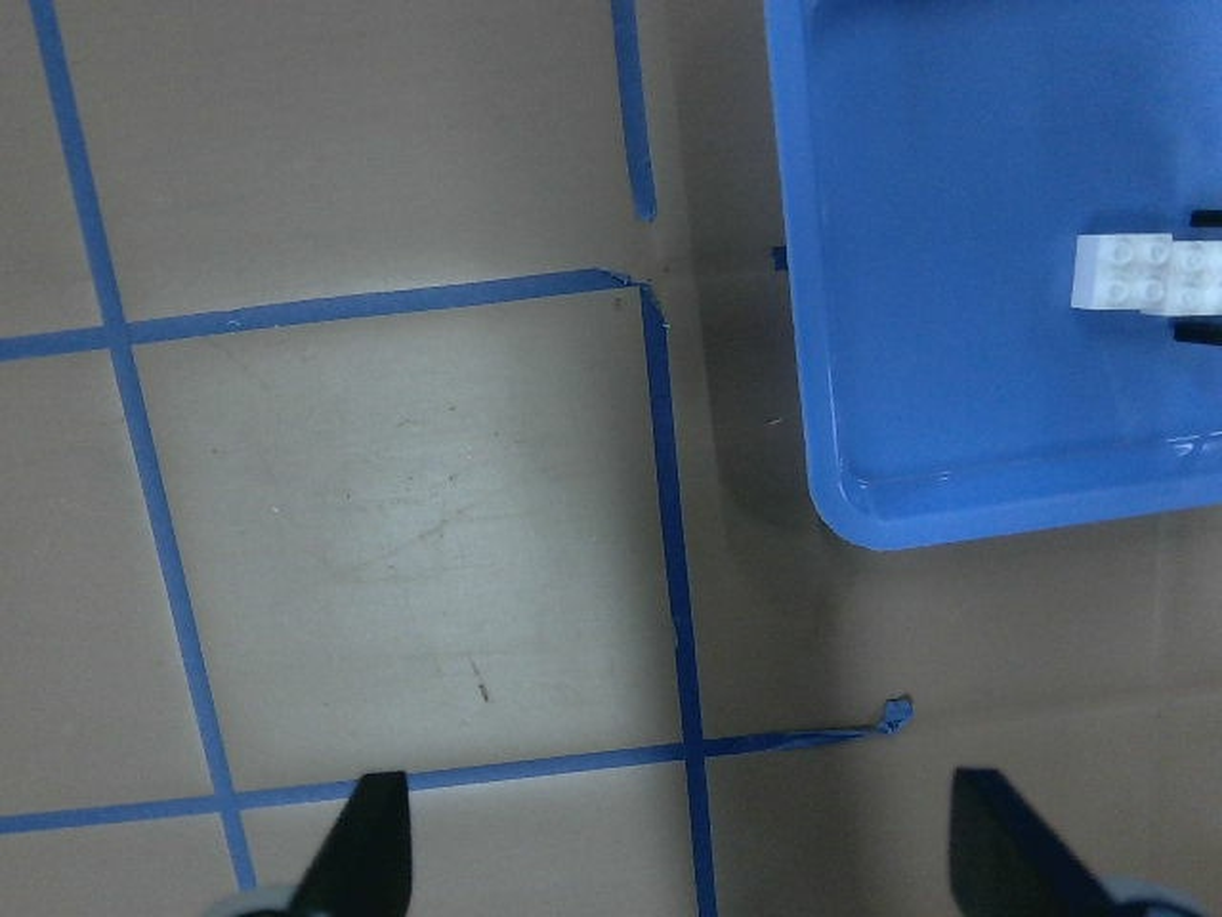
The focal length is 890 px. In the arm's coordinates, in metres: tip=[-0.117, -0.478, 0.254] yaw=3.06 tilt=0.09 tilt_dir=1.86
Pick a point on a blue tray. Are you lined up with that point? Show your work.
Blue tray: at (961, 134)
Where the gripper would land: (628, 477)
Gap right in the image ≈ 0.148 m
Gap up in the image ≈ 0.151 m
Image right, in the arm's axes = (cos(yaw), sin(yaw)) = (cos(3.06), sin(3.06)) = (-0.997, 0.082)
Image up, in the arm's axes = (-sin(yaw), cos(yaw)) = (-0.082, -0.997)
Move = gap right · image right + gap up · image up = 0.148 · (-0.997, 0.082) + 0.151 · (-0.082, -0.997) = (-0.160, -0.138) m
Goal = tip + move = (-0.117, -0.478) + (-0.160, -0.138) = (-0.277, -0.616) m
Length of the move = √((-0.160)² + (-0.138)²) = 0.211 m
Lined up (within 0.02 m)? 0.211 ≥ 0.02, so no
